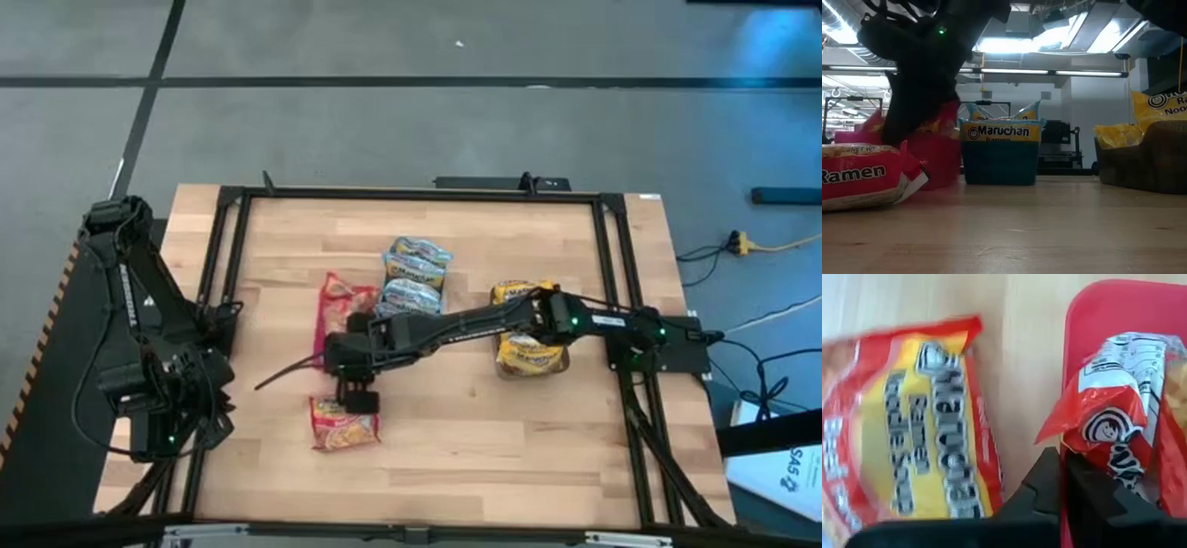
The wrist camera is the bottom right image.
Question: the depth at the point at (984, 511)? Measure in cm. Roughly is fine.
Answer: Approx. 13 centimetres

Question: Estimate the camera's range to the loose packet located at (895, 425). Measure in cm. Roughly is fine.
Answer: Approx. 13 centimetres

Question: Depth check: which is nearer the camera, the point at (1179, 466) or the point at (970, 489)?
Answer: The point at (1179, 466)

Question: What's the z-distance of the point at (984, 303) from the camera? Measure in cm. Roughly is fine.
Answer: Approx. 18 centimetres

Question: What is the distance between the camera and the point at (925, 459)? Measure in cm. Roughly is fine.
Answer: Approx. 13 centimetres

Question: In this image, is the point at (1066, 462) over 12 centimetres away from the camera?
Answer: No

